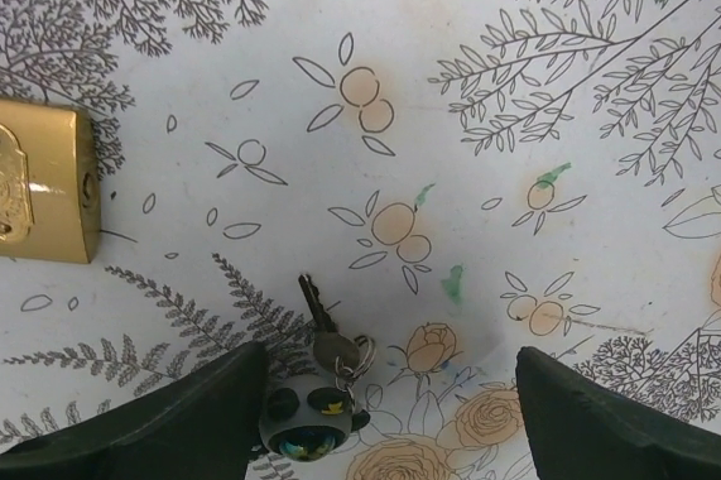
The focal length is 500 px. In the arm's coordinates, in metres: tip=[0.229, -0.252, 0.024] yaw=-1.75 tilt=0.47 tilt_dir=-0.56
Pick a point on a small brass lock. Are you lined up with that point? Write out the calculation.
Small brass lock: pixel (48, 168)
Spot straight below the gripper: (385, 343)
Offset right in the picture ≈ -0.078 m
Offset up in the picture ≈ 0.059 m
Picture right, in the arm's axes = (cos(yaw), sin(yaw)) = (cos(-1.75), sin(-1.75)) = (-0.178, -0.984)
Picture up, in the arm's axes = (-sin(yaw), cos(yaw)) = (0.984, -0.178)
Move = offset right × picture right + offset up × picture up = -0.078 × (-0.178, -0.984) + 0.059 × (0.984, -0.178) = (0.072, 0.066) m
Target = tip + move = (0.229, -0.252) + (0.072, 0.066) = (0.301, -0.186) m
Distance to move = √(0.072² + 0.066²) = 0.098 m
Lined up (within 0.02 m)? 0.098 ≥ 0.02, so no
